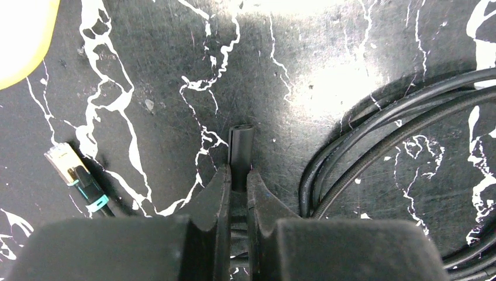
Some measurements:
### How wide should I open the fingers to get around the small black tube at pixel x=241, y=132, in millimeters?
I'd say 13 mm.

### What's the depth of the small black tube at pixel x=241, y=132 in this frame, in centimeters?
Approximately 13.1 cm.

